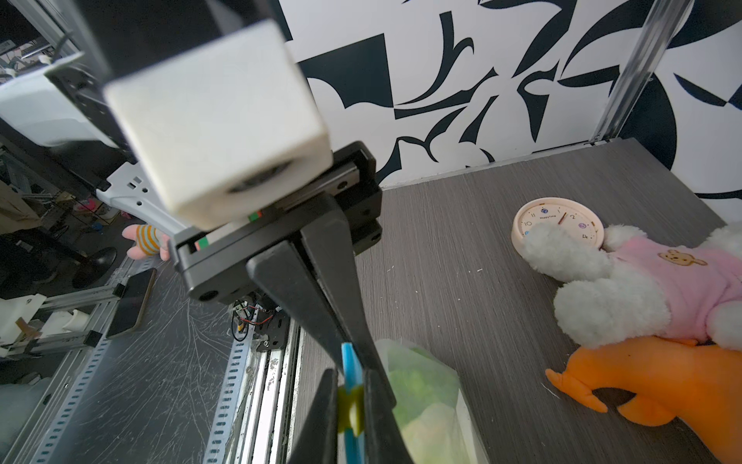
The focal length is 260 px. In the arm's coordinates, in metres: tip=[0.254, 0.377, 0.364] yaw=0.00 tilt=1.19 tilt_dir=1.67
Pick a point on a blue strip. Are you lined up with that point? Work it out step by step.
Blue strip: pixel (348, 357)
Where the gripper would land, going straight down: (358, 382)
Offset right in the image ≈ -0.003 m
Offset up in the image ≈ 0.007 m
Image right, in the arm's axes = (cos(yaw), sin(yaw)) = (cos(0.00), sin(0.00)) = (1.000, 0.000)
Image up, in the arm's axes = (-sin(yaw), cos(yaw)) = (0.000, 1.000)
Move = offset right × image right + offset up × image up = -0.003 × (1.000, 0.000) + 0.007 × (0.000, 1.000) = (-0.003, 0.007) m
New position = tip + move = (0.254, 0.377) + (-0.003, 0.007) = (0.251, 0.384) m
Distance to move = √((-0.003)² + 0.007²) = 0.008 m
Lined up (within 0.02 m)? 0.008 < 0.02, so yes
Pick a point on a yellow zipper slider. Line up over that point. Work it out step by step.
Yellow zipper slider: pixel (350, 405)
Where the gripper would land, going straight down: (358, 382)
Offset right in the image ≈ 0.000 m
Offset up in the image ≈ -0.009 m
Image right, in the arm's axes = (cos(yaw), sin(yaw)) = (cos(0.00), sin(0.00)) = (1.000, 0.000)
Image up, in the arm's axes = (-sin(yaw), cos(yaw)) = (0.000, 1.000)
Move = offset right × image right + offset up × image up = 0.000 × (1.000, 0.000) + (-0.009) × (0.000, 1.000) = (0.000, -0.009) m
New position = tip + move = (0.254, 0.377) + (0.000, -0.009) = (0.254, 0.368) m
Distance to move = √(0.000² + (-0.009)²) = 0.009 m
Lined up to begin with (within 0.02 m)? 0.009 < 0.02, so yes
